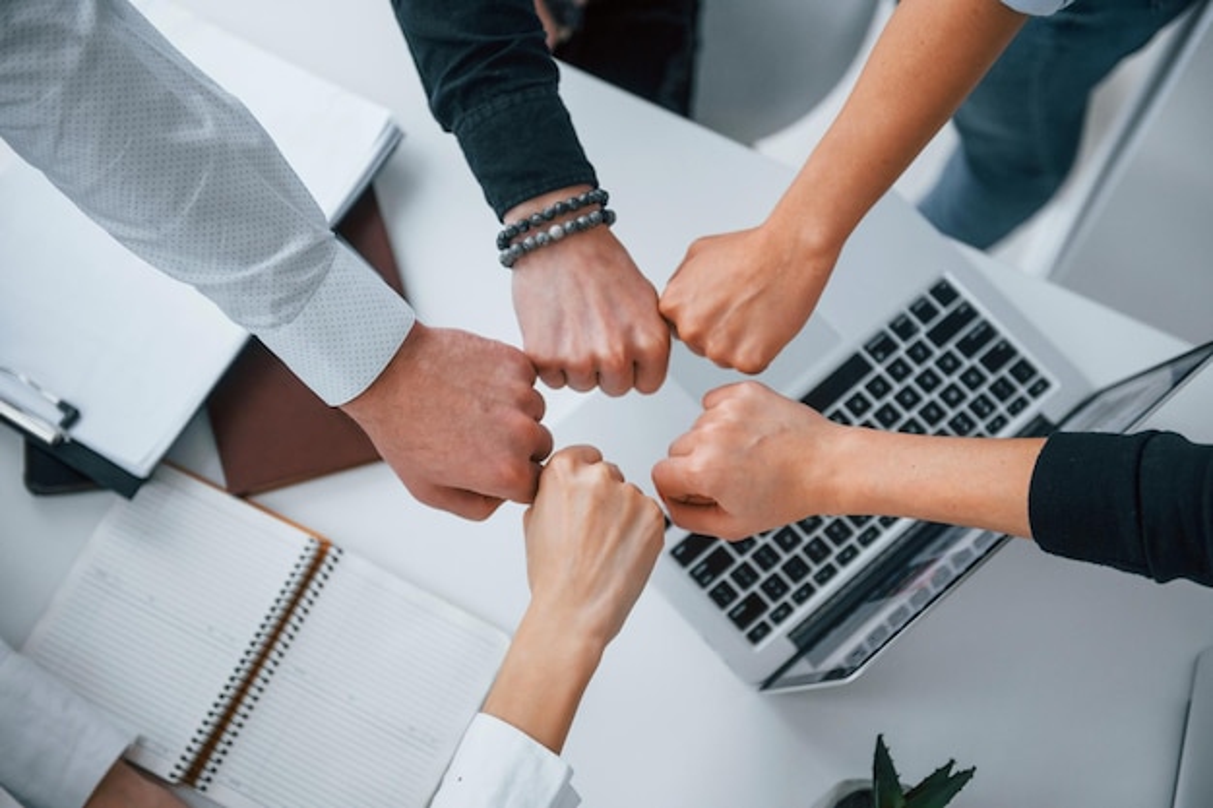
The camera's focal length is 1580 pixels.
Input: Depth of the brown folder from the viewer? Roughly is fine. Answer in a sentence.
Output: The depth is 106 cm.
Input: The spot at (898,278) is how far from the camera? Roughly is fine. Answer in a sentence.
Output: The depth is 107 cm.
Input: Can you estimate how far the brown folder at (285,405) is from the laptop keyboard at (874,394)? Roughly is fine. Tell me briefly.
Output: ~40 cm
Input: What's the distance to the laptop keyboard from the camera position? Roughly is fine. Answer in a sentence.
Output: It's about 105 cm away.
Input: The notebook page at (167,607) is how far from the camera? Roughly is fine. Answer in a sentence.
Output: It's 104 cm away.
